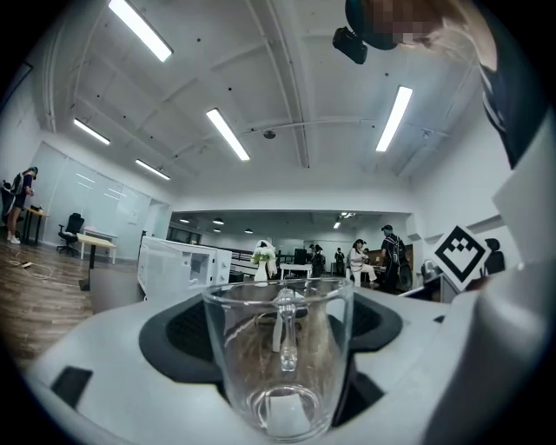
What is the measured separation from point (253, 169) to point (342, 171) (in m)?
2.71

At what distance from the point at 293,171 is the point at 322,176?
84.8 cm

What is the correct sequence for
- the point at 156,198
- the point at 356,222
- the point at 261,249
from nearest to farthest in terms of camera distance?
the point at 261,249
the point at 156,198
the point at 356,222

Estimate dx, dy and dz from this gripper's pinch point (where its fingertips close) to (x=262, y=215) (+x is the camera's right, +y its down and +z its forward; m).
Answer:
(-0.644, -0.397, 5.914)

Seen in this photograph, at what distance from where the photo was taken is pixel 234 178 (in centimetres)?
419.5

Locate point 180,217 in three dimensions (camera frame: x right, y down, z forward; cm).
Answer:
(-454.9, -22.8, 539.5)

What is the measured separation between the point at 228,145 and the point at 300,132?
2.10 meters

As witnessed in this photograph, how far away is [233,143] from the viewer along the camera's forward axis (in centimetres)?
214.9

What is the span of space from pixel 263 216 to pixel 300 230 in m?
1.84

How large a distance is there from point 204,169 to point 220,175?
847mm

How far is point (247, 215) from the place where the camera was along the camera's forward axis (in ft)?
19.90

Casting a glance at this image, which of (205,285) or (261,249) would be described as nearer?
(205,285)

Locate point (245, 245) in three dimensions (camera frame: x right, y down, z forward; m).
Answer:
(-1.386, 1.028, 5.705)

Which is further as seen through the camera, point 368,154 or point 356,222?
point 356,222

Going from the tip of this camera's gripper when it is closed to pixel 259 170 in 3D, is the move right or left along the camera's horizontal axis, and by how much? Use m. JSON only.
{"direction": "left", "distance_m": 0.552}

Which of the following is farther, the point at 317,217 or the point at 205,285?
the point at 317,217

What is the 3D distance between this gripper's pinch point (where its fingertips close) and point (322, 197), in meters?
3.40

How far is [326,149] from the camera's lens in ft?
9.57

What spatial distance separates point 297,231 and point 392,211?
404.9cm

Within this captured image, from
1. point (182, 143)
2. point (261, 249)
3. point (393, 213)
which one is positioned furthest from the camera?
point (182, 143)

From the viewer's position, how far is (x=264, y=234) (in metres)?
5.99

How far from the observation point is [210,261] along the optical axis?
69.1 cm

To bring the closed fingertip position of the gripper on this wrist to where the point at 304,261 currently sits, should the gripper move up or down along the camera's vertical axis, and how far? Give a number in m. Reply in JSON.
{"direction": "down", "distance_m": 1.139}

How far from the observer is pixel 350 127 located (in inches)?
84.43

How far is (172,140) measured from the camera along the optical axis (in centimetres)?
301.8

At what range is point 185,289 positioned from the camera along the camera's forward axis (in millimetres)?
241

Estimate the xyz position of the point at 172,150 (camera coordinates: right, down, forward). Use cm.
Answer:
(-353.7, -244.5, 343.5)
